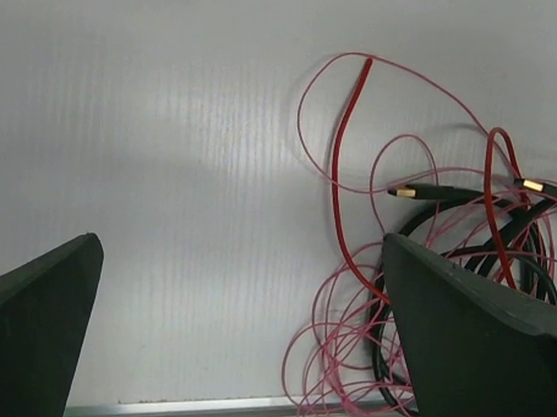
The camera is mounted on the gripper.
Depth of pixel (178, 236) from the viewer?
Approx. 258 millimeters
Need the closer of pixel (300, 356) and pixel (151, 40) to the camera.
Pixel (151, 40)
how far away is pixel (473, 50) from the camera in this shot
Approx. 294 millimeters
